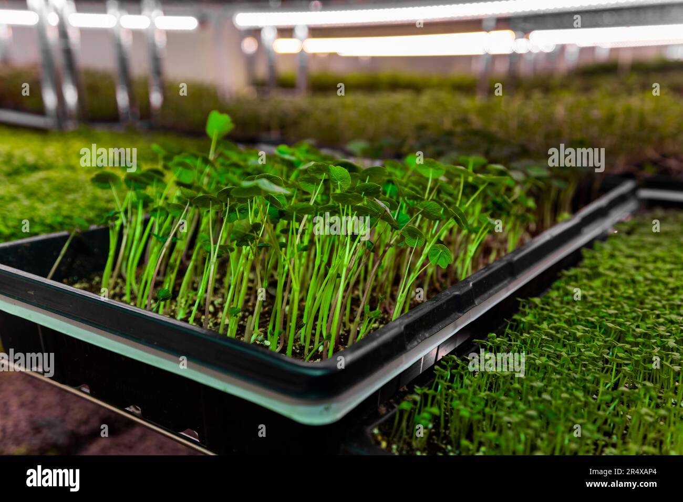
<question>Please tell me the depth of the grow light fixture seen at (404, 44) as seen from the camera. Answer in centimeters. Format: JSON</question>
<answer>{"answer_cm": 234.3}</answer>
